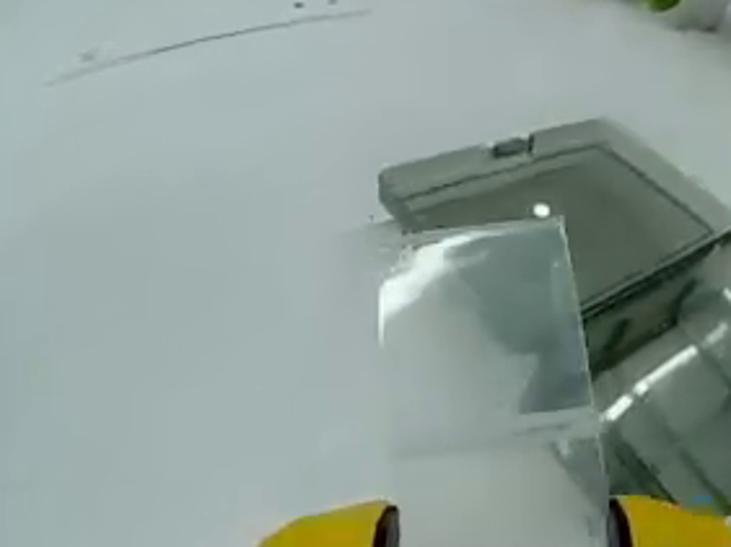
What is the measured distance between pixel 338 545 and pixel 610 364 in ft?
0.585

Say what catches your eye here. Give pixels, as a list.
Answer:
- clear divider (478, 325)

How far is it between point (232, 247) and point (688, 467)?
233 millimetres

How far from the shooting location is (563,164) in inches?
11.23

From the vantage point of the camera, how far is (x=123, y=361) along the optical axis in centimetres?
22.0

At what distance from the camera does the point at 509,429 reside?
0.128m

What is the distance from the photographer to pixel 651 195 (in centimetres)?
27.0

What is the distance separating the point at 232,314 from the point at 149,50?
28.2cm

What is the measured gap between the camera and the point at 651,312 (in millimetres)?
223

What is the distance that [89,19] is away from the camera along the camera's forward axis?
44.9cm

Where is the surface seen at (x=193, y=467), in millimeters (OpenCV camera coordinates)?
(-69, 72, 192)

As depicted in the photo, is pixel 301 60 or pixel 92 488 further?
pixel 301 60

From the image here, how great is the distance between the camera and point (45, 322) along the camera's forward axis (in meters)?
0.230

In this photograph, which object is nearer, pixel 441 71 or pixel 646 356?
pixel 646 356

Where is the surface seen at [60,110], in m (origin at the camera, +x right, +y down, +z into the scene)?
(-0.230, -0.113, 0.343)

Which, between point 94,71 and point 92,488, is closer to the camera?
point 92,488

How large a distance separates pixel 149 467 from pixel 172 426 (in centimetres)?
2.0

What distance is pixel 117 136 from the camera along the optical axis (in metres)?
0.322
